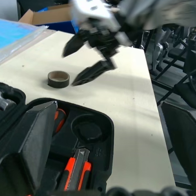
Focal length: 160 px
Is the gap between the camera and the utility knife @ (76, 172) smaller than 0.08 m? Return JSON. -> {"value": false}
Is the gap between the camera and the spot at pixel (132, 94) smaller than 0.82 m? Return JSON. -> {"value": true}
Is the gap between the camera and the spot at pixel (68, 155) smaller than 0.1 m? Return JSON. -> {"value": false}
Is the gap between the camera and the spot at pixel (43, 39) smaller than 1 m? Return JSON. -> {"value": true}
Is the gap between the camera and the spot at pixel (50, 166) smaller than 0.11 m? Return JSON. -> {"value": false}
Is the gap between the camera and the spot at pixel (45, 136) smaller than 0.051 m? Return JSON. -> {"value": false}
